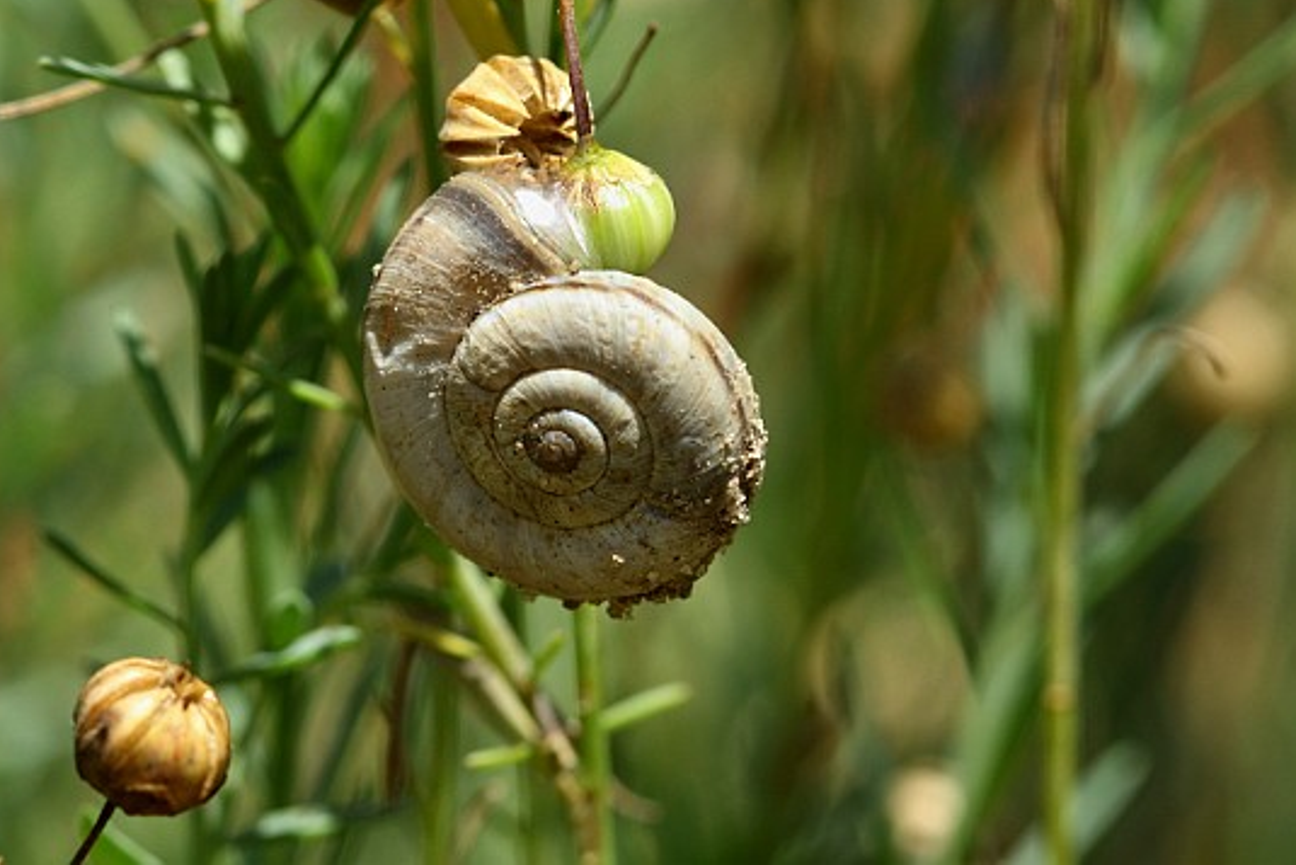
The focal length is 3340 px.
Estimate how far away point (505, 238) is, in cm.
14.5
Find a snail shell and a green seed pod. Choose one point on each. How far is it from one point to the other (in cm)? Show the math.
Snail shell: at (553, 401), depth ≈ 14.4 cm
Green seed pod: at (618, 207), depth ≈ 14.6 cm
Difference across the image ≈ 0.9 cm
Depth difference = 14.6 − 14.4 = 0.2 cm
Total distance = √(difference across the image² + depth difference²) = √(0.9² + 0.2²) = 0.9 cm
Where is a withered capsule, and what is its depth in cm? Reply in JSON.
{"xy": [151, 737], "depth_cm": 14.6}
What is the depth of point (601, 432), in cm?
14.5
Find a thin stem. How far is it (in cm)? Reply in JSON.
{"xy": [570, 6], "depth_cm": 14.6}
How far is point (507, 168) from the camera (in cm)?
14.7
